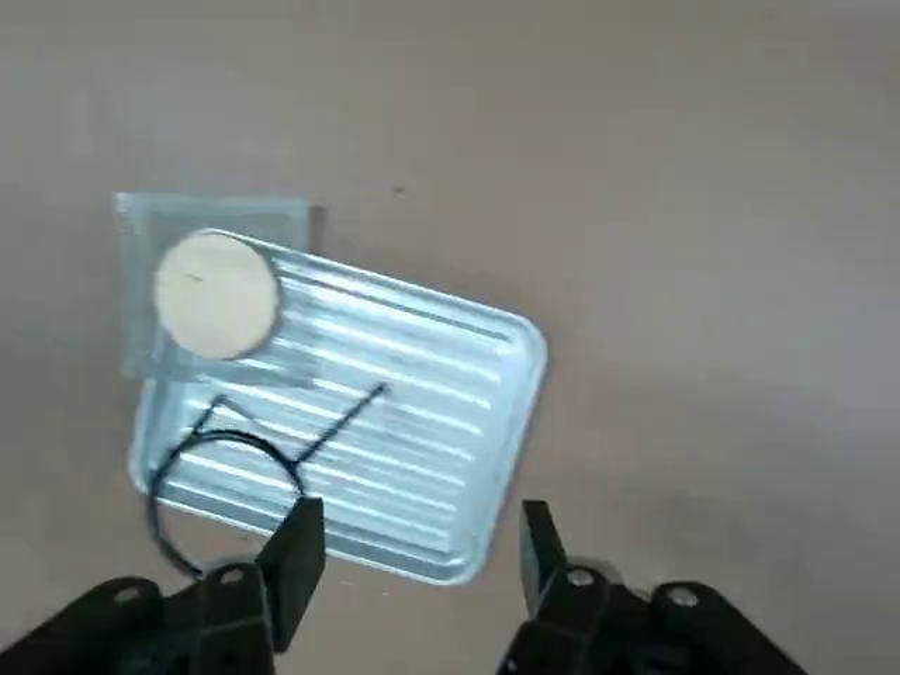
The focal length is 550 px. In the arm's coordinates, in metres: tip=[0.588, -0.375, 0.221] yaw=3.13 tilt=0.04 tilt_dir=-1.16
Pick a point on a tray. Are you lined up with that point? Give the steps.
Tray: at (438, 423)
Where the gripper would land: (451, 389)
Error right in the image: about -0.010 m
Error up in the image: about -0.024 m
Image right, in the arm's axes = (cos(yaw), sin(yaw)) = (cos(3.13), sin(3.13)) = (-1.000, 0.012)
Image up, in the arm's axes = (-sin(yaw), cos(yaw)) = (-0.012, -1.000)
Move = error right * image right + error up * image up = -0.010 * (-1.000, 0.012) + (-0.024) * (-0.012, -1.000) = (0.010, 0.024) m
New position = tip + move = (0.588, -0.375) + (0.010, 0.024) = (0.598, -0.351) m
Distance to move = sqrt(0.010^2 + 0.024^2) = 0.026 m
Lined up (within 0.02 m)? 0.026 >= 0.02, so no
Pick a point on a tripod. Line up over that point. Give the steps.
Tripod: at (227, 435)
Where the gripper would land: (451, 389)
Error right in the image: about -0.159 m
Error up in the image: about -0.034 m
Image right, in the arm's axes = (cos(yaw), sin(yaw)) = (cos(3.13), sin(3.13)) = (-1.000, 0.012)
Image up, in the arm's axes = (-sin(yaw), cos(yaw)) = (-0.012, -1.000)
Move = error right * image right + error up * image up = -0.159 * (-1.000, 0.012) + (-0.034) * (-0.012, -1.000) = (0.159, 0.032) m
New position = tip + move = (0.588, -0.375) + (0.159, 0.032) = (0.747, -0.343) m
Distance to move = sqrt(0.159^2 + 0.032^2) = 0.162 m
Lined up already (within 0.02 m)? 0.162 >= 0.02, so no
